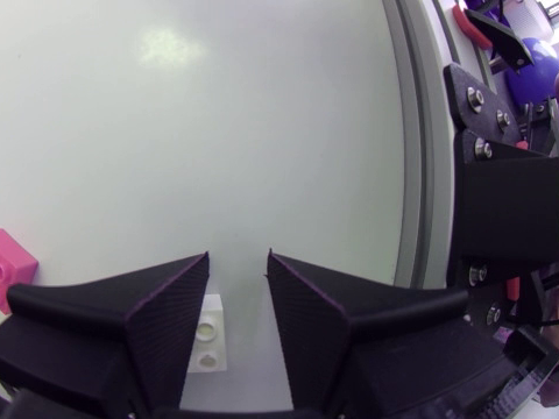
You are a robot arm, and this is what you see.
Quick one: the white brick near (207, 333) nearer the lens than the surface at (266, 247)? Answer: Yes
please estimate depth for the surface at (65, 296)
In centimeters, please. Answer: It's 3.5 centimeters away.
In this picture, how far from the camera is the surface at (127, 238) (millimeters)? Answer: I'd say 103 millimeters.
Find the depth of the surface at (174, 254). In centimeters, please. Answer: The camera is 10.9 centimeters from the surface at (174, 254).
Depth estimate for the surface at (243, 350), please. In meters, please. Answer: That's 0.119 meters.
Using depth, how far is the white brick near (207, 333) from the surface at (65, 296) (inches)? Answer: 2.9 inches
